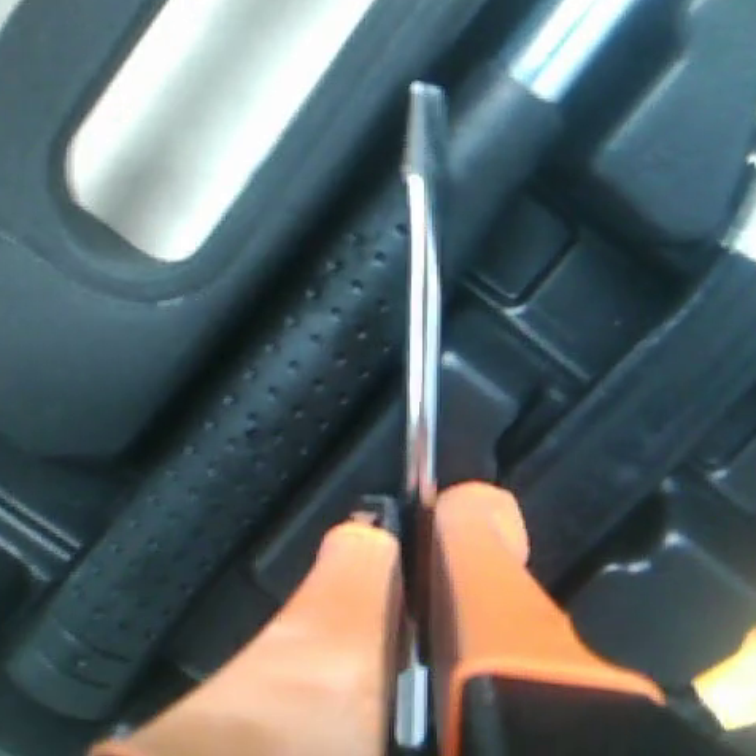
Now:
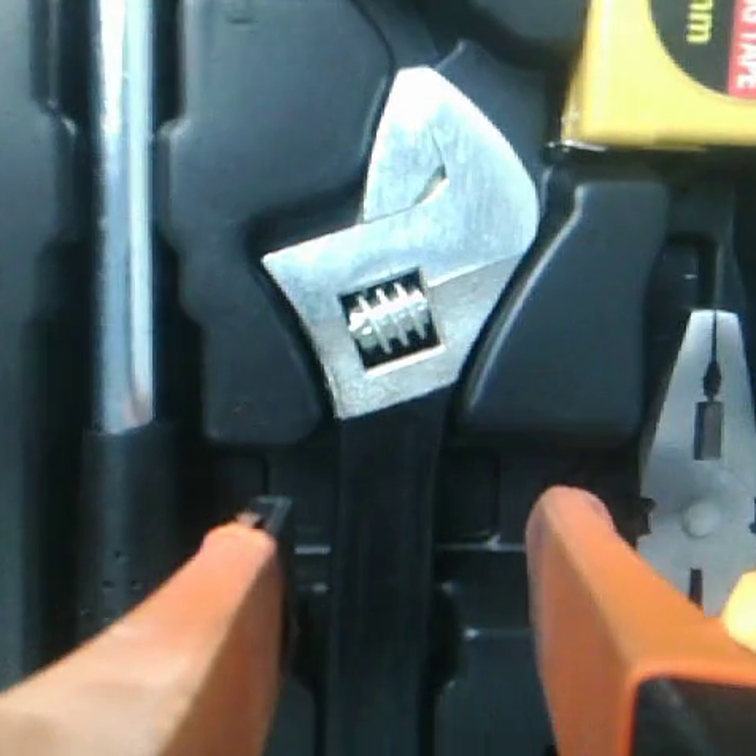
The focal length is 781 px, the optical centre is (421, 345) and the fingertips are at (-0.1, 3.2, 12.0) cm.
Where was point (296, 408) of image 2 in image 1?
[699, 201]
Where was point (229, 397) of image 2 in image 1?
[649, 138]
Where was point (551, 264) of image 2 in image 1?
out of view
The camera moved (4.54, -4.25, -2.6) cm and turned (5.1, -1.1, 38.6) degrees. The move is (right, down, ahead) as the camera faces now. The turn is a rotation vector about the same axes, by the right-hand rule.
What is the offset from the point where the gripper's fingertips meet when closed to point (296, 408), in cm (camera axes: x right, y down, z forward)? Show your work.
In image 1: (699, 201)
Lens distortion: small
Without the rotation = (699, 201) rotated by (-5.1, 1.1, -38.6) degrees = (582, 123)
Parallax in x = 582 - 296 = 286 px
Pixels from centre = 582 - 421 = 161 px
Depth = (focal length * move right - pixels from centre * move ahead) / parallax = (781 * 4.54 - 161 * (-2.6)) / 286 = (3545.74 - (-418.6)) / 286 = 3964.34 / 286 = 13.9 cm
Right of the camera = (x - centre x) * depth / focal length = (296 - 421) * 13.9 / 781 = -2.2 cm
Down from the camera = (y - centre y) * depth / focal length = (408 - 345) * 13.9 / 781 = 1.1 cm
Offset = (right, down, depth) - fingertips = (-2.2, 1.1, 13.9) - (-0.1, 3.2, 12.0) = (-2.1, -2.1, 1.9) cm
Between the fingers? no
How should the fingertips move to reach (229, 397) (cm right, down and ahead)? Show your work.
In image 1: (649, 138)
Lens distortion: small
Without the rotation = (649, 138) rotated by (-5.1, 1.1, -38.6) degrees = (505, 107)
Parallax in y = 107 - 397 = -290 px
Pixels from centre = 107 - 345 = -238 px
Depth = (focal length * move down - pixels from centre * move ahead) / parallax = (781 * (-4.25) - (-238) * (-2.6)) / (-290) = (-3319.25 - 618.8) / (-290) = -3938.05 / (-290) = 13.6 cm
Right of the camera = (x - centre x) * depth / focal length = (229 - 421) * 13.6 / 781 = -3.3 cm
Down from the camera = (y - centre y) * depth / focal length = (397 - 345) * 13.6 / 781 = 0.9 cm
Offset = (right, down, depth) - fingertips = (-3.3, 0.9, 13.6) - (-0.1, 3.2, 12.0) = (-3.2, -2.3, 1.6) cm
Between the fingers? no
